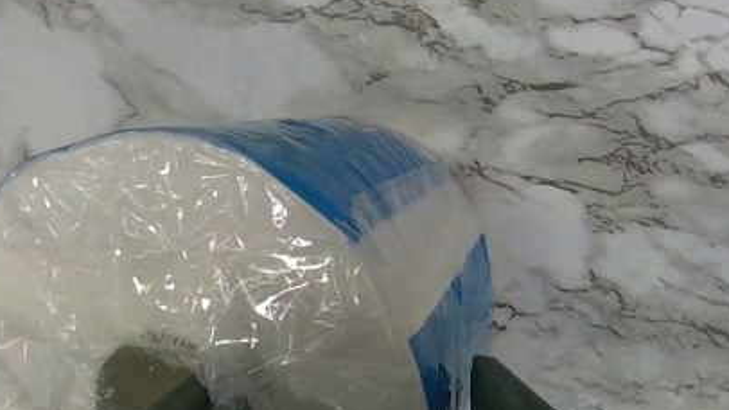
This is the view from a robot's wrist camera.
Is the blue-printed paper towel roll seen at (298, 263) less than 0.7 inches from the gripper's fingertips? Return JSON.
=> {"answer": false}
